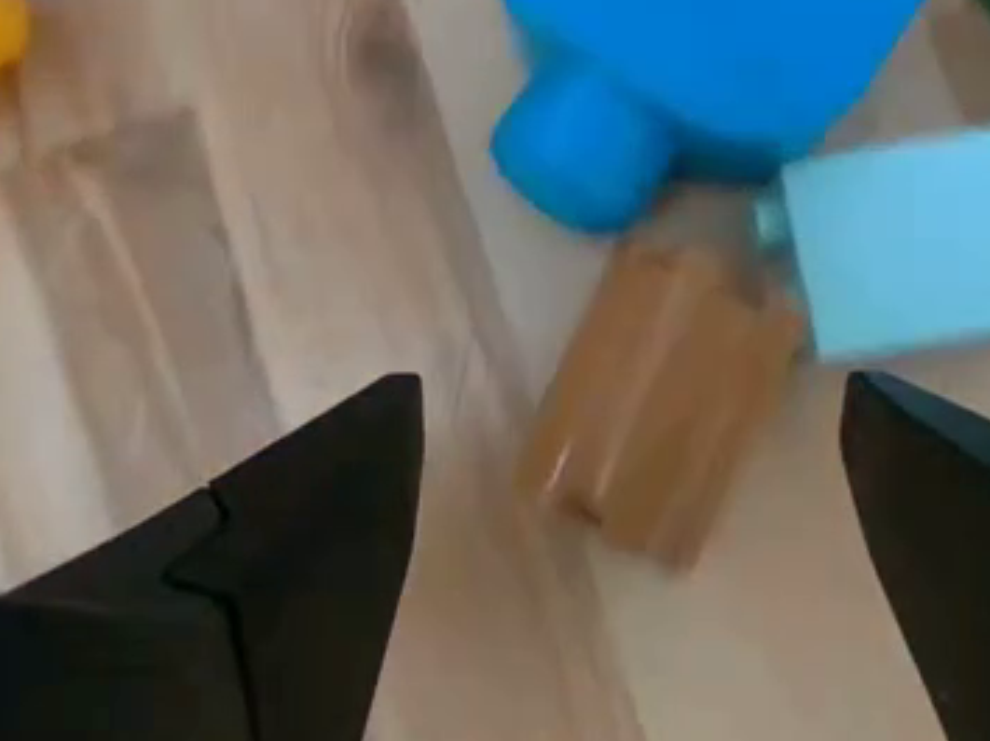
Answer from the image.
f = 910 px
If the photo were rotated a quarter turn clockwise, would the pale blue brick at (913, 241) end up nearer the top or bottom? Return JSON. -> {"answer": "bottom"}
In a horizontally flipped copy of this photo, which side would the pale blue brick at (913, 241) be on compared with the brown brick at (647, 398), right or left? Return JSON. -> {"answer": "left"}
